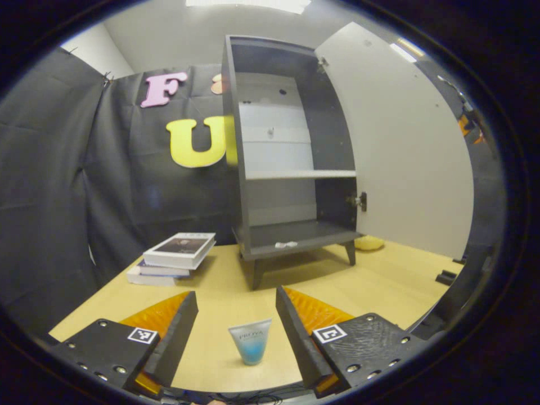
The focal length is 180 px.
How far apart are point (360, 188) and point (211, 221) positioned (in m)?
0.173

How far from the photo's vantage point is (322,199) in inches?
7.27

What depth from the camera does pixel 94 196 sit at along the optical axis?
152 millimetres

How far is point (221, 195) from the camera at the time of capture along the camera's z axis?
8.51 inches

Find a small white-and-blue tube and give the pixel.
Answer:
(251, 347)

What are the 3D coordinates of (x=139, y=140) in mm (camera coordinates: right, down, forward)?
(-171, -99, 183)

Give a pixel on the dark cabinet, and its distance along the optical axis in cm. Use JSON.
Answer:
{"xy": [289, 163], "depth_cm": 18.4}

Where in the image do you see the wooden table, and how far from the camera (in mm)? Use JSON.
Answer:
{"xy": [224, 292], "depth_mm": 111}

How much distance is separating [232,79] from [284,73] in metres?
0.138

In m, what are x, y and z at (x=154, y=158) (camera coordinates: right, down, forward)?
(-0.145, -0.066, 0.189)

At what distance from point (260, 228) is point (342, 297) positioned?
0.100 metres

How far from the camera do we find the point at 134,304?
76 millimetres

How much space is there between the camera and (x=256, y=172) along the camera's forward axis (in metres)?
0.104

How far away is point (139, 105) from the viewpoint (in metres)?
0.181

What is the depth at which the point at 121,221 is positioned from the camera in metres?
0.171

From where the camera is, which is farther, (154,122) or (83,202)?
(154,122)

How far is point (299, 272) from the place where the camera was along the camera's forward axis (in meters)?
0.141

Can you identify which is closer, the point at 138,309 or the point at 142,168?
the point at 138,309

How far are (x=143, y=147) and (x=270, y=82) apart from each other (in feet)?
0.635

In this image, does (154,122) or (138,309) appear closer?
(138,309)
